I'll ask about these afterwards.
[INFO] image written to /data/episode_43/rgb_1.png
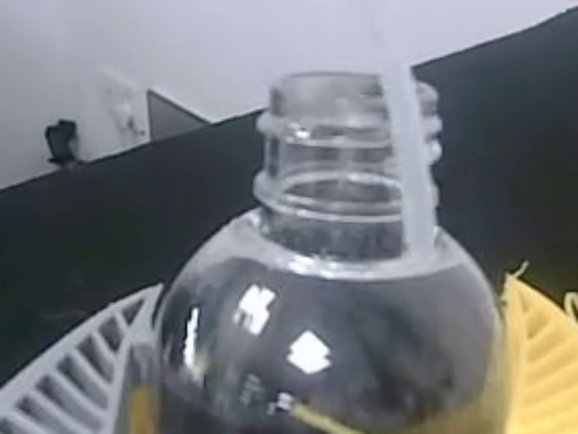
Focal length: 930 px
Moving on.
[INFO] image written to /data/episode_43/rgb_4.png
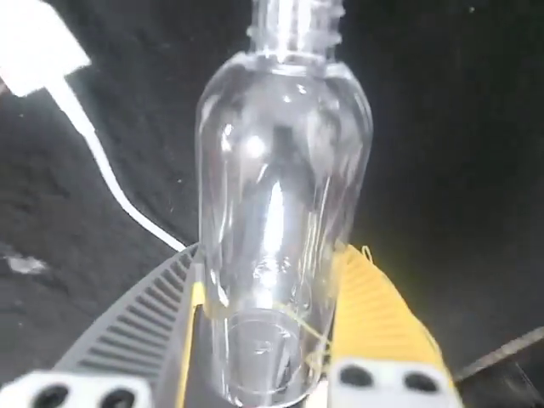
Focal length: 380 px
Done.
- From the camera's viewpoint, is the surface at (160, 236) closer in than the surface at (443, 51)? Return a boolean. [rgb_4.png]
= false
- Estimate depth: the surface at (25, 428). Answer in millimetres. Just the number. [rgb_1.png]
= 100
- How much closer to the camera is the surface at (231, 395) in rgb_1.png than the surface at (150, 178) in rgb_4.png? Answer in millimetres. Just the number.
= 52
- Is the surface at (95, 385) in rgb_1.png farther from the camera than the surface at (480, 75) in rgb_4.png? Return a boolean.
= false
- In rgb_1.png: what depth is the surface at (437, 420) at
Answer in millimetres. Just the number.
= 103
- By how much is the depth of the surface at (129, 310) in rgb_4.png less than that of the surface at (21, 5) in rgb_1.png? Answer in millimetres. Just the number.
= 1469
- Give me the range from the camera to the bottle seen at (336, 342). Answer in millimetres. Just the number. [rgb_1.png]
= 103
